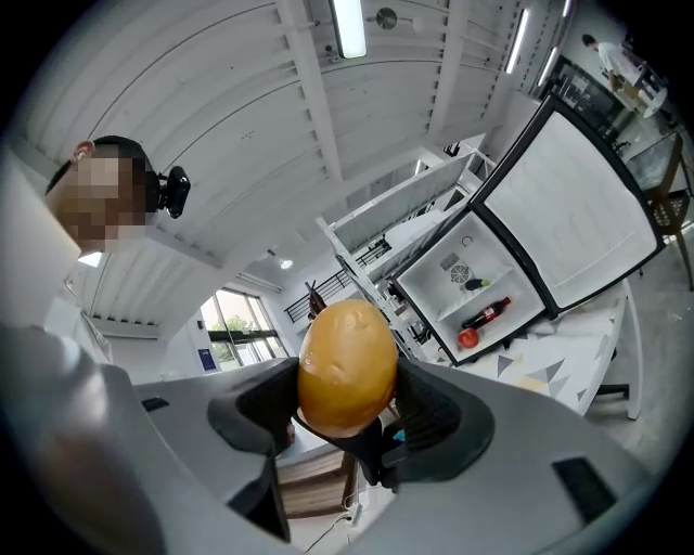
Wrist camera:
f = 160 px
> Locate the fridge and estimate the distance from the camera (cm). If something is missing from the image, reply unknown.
(468,285), 59 cm
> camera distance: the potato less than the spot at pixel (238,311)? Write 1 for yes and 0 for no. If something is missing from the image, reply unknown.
1
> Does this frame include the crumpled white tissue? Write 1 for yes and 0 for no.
0
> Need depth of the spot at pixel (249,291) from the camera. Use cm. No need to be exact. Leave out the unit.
574
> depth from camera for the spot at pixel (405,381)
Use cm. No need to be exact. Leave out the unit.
9
